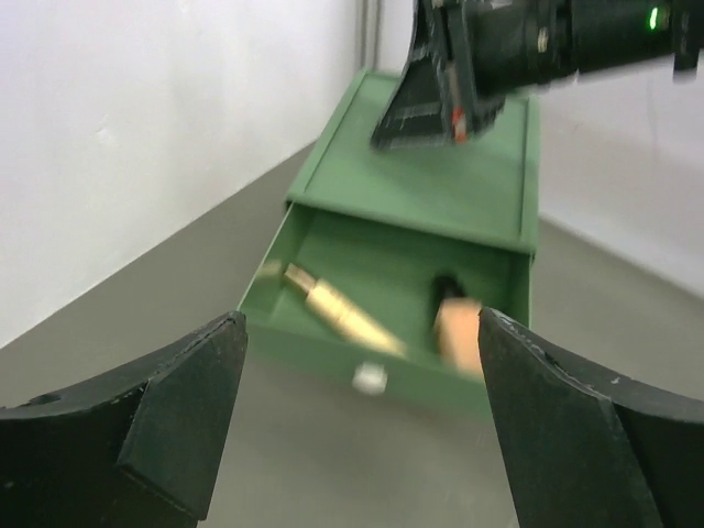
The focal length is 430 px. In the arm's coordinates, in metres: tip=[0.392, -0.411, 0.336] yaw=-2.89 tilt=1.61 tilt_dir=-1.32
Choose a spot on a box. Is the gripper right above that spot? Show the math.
Box: at (365, 242)
Where the gripper would land: (352, 522)
Gap right in the picture ~ 0.007 m
Gap up in the picture ~ 0.182 m
Picture right, in the arm's axes = (cos(yaw), sin(yaw)) = (cos(-2.89), sin(-2.89)) = (-0.969, -0.249)
Picture up, in the arm's axes = (-sin(yaw), cos(yaw)) = (0.249, -0.969)
Move = gap right * picture right + gap up * picture up = 0.007 * (-0.969, -0.249) + 0.182 * (0.249, -0.969) = (0.039, -0.178) m
New position = tip + move = (0.392, -0.411) + (0.039, -0.178) = (0.431, -0.589) m
Length of the move = sqrt(0.039**2 + (-0.178)**2) = 0.182 m
Lined up (within 0.02 m)? 0.182 >= 0.02, so no
